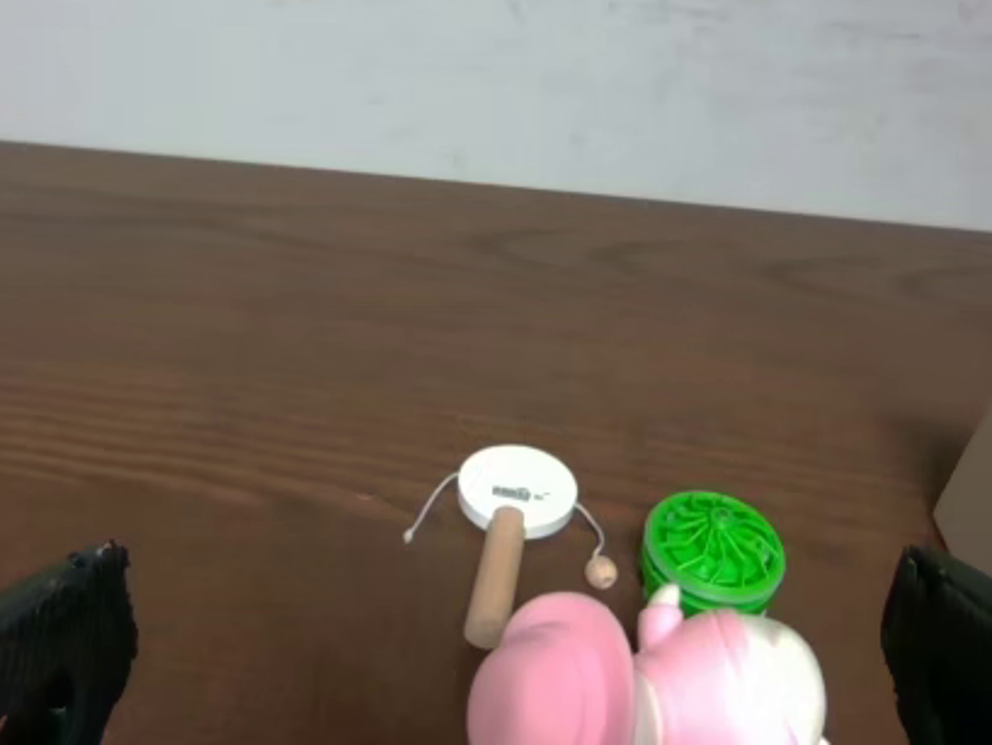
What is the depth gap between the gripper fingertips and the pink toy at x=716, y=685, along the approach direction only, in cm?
8.3 centimeters
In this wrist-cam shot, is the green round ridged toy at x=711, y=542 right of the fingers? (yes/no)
yes
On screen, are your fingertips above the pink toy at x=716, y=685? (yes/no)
yes
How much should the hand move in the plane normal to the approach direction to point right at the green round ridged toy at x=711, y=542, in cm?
right 7.9 centimeters and down 13.3 centimeters
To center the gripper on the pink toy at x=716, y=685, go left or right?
right
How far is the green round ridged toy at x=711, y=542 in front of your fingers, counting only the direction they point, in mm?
153 millimeters
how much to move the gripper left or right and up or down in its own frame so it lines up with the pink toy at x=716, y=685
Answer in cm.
right 6.3 centimeters and down 12.2 centimeters
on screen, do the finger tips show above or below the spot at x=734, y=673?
above
